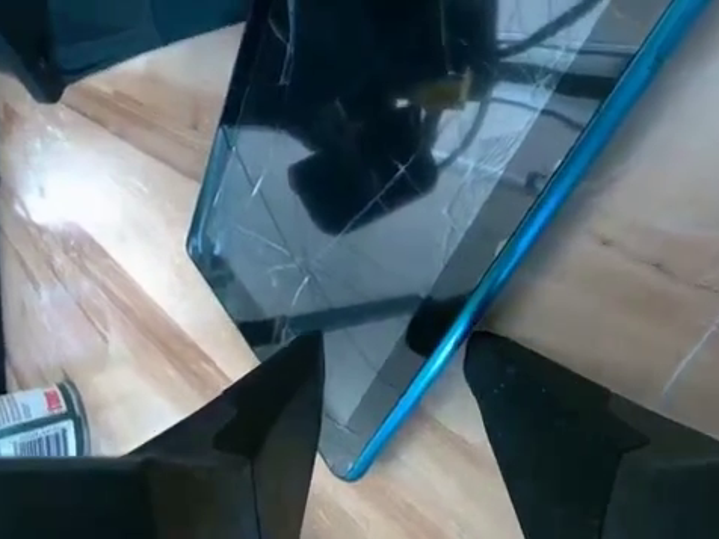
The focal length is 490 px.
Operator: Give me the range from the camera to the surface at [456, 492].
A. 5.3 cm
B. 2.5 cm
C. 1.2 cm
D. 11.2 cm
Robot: D
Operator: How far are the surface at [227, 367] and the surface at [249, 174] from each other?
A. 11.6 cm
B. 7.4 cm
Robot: B
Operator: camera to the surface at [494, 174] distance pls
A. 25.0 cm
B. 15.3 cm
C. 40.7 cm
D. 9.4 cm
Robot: D
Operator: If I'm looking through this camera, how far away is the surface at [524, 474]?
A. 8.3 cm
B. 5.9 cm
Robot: A
